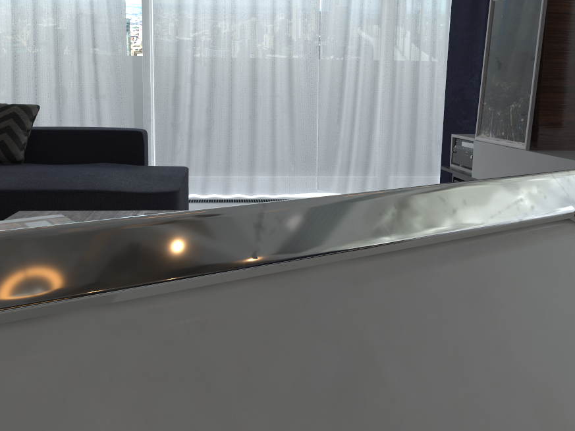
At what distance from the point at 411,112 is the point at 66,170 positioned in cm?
233

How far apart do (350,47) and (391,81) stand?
14.7 inches

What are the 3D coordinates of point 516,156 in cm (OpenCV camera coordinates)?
(98, -25, 249)

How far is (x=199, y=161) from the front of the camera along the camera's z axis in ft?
13.1

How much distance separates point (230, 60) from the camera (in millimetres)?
3832

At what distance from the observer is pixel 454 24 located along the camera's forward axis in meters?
3.93

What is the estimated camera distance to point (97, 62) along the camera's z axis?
376cm

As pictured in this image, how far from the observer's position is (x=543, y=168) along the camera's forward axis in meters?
2.28

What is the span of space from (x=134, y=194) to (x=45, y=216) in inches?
31.9

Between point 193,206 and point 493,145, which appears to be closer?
point 493,145

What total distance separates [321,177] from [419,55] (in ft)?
3.53

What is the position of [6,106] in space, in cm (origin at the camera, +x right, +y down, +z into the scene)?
(-155, -60, 315)

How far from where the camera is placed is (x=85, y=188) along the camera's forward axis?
2.53 m

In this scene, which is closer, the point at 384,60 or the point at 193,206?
the point at 193,206

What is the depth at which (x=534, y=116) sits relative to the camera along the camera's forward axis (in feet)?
8.00

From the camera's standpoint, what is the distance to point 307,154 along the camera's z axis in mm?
4037

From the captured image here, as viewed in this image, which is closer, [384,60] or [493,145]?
[493,145]

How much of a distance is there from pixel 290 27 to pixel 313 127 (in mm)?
689

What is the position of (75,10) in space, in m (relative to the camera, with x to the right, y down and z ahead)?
(-1.39, -1.35, 3.71)

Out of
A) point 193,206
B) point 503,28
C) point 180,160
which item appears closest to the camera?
point 503,28

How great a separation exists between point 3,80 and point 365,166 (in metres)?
2.51

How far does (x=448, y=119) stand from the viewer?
4.08 meters

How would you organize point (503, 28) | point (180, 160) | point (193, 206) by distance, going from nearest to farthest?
point (503, 28), point (193, 206), point (180, 160)
